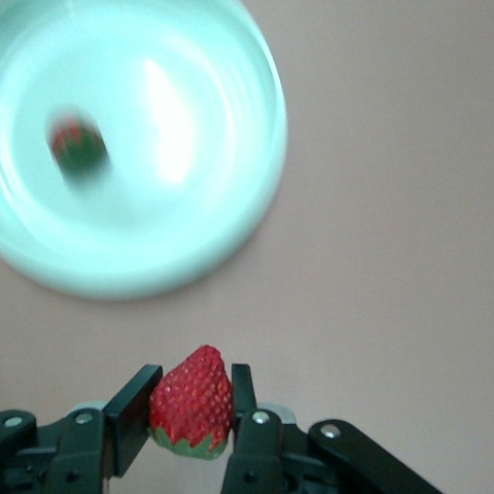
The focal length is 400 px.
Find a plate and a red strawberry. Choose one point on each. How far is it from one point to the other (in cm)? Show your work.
Plate: pixel (175, 79), depth ≈ 25.2 cm
Red strawberry: pixel (190, 403), depth ≈ 12.5 cm
Gap across the image ≈ 15.8 cm
Depth gap = 25.2 − 12.5 = 12.7 cm
Distance = √(gap across the image² + depth gap²) = √(15.8² + 12.7²) = 20.3 cm
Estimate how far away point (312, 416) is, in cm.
24.6
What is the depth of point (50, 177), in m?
0.24
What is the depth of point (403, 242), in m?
0.26
